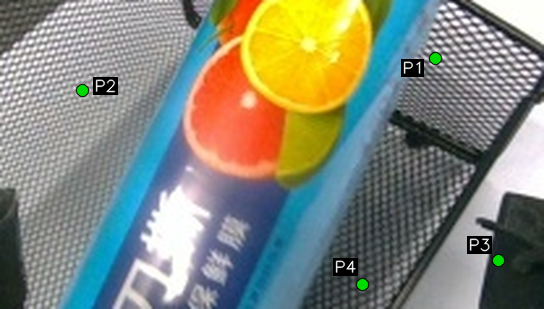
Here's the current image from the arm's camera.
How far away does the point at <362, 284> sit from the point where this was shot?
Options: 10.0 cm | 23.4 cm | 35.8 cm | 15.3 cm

23.4 cm

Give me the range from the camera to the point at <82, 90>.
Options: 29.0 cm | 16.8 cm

29.0 cm

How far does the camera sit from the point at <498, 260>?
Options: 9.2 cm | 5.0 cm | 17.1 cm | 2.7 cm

9.2 cm

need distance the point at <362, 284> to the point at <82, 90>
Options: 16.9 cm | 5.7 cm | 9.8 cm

16.9 cm

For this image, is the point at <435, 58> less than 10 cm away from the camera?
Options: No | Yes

No

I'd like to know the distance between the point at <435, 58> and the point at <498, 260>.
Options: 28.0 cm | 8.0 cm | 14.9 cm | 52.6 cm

14.9 cm

